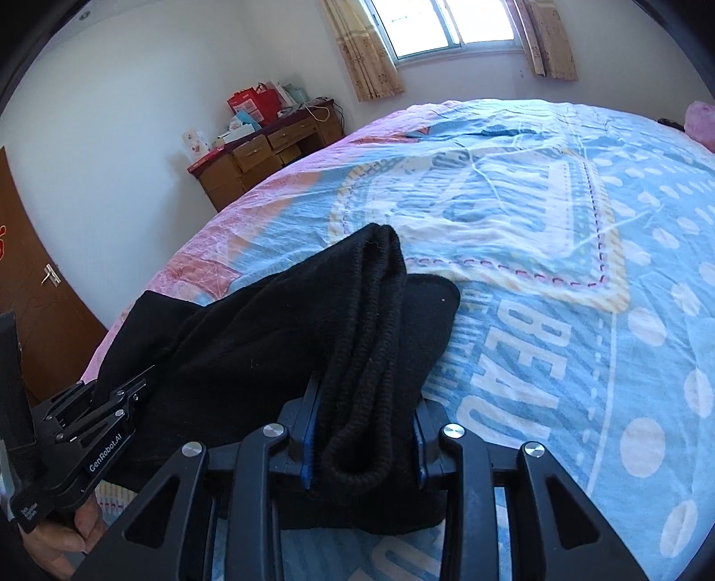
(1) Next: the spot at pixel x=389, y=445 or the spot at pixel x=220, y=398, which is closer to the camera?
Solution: The spot at pixel x=389, y=445
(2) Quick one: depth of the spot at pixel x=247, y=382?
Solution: About 5.4 in
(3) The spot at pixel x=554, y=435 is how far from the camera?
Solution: About 3.5 in
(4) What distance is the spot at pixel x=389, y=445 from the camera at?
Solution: About 3.0 in
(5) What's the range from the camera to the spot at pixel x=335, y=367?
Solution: About 3.9 in
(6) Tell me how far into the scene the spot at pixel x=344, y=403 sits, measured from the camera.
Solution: About 3.6 in
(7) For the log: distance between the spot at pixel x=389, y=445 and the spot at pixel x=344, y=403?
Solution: About 0.9 in
